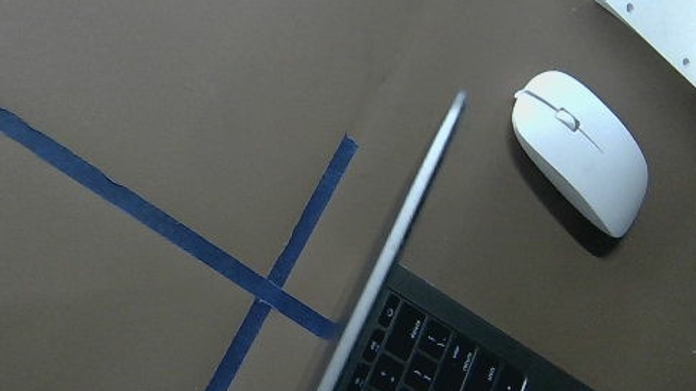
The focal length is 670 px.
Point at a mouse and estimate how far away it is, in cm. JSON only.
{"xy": [584, 148], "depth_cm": 39.5}
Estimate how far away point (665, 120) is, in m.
0.447
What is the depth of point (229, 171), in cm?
32.7
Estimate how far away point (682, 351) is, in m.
0.430
